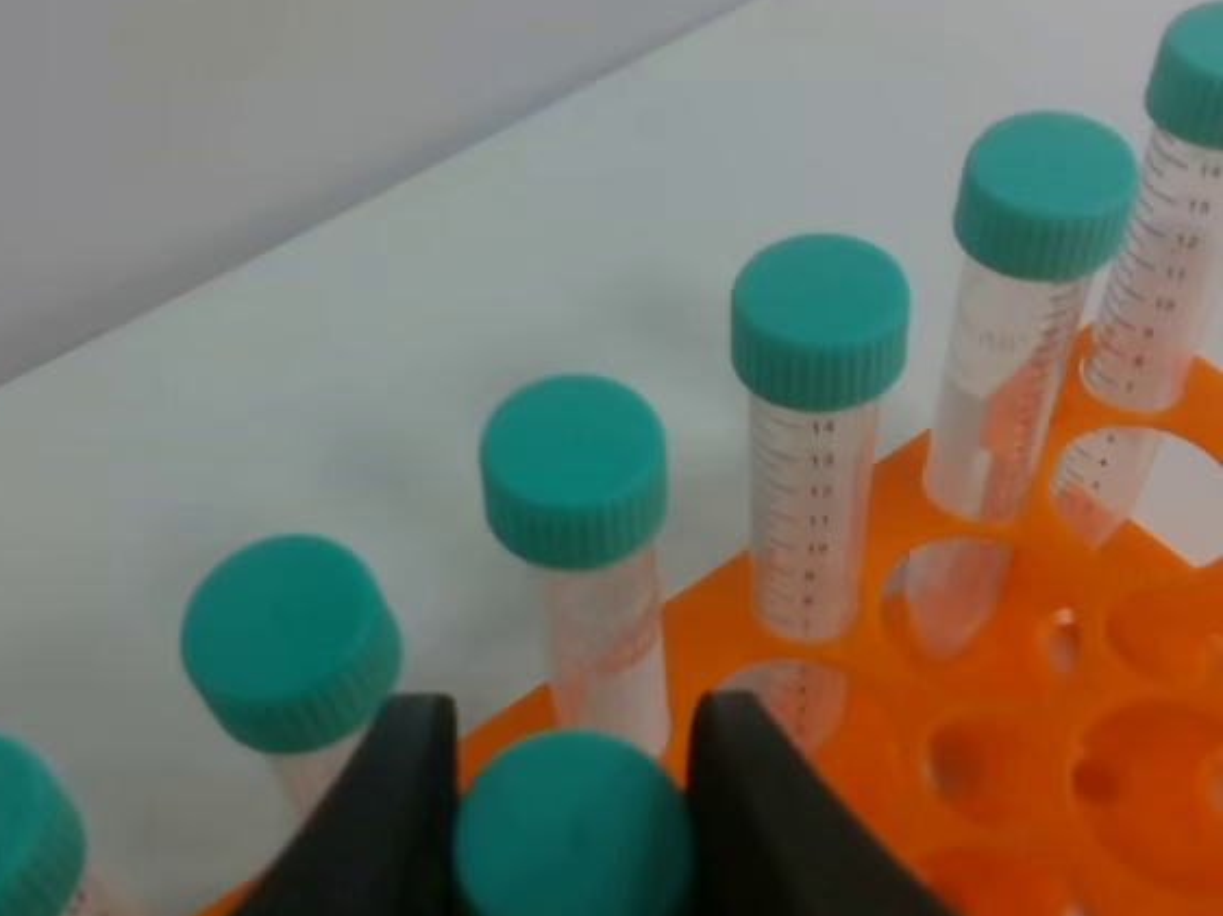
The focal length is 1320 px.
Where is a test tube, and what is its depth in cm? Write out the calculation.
Pixel: (571, 880)
Opposite edges: (455, 858), (690, 858)
Apparent size = 690 - 455 = 235 px
True size: about 1.8 cm
Depth = focal length * true size / apparent size = 1320 * 1.8 / 235 = 10.1 cm
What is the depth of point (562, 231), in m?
0.41
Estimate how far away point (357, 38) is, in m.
0.43
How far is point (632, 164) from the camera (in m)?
0.43
